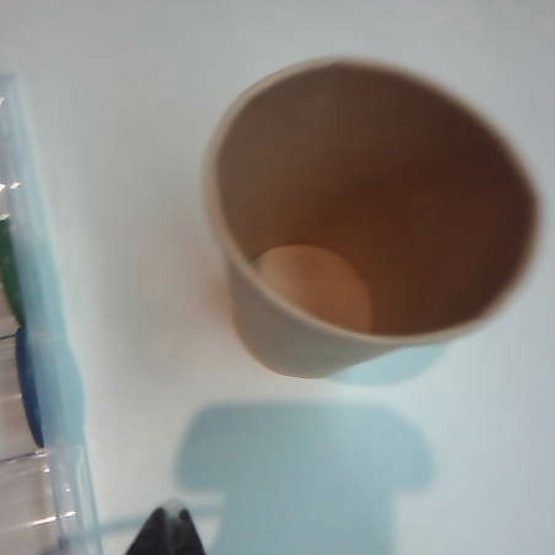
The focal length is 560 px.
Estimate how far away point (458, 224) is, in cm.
15.3
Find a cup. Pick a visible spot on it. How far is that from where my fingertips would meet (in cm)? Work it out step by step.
Where the fingertips would meet: at (170, 510), depth ~ 9.6 cm
Cup: at (372, 208), depth ~ 18.2 cm
Forward = object depth - fingertip depth = 18.2 - 9.6 = 8.6 cm
Right of the fingertips ~ 5.8 cm
Down from the fingertips ~ -6.5 cm
Straight-line distance = sqrt(forward**2 + right**2 + down**2) = sqrt(8.6**2 + 5.8**2 + (-6.5)**2) = 12.2 cm
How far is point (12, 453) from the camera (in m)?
0.187
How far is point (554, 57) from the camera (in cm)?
26.8
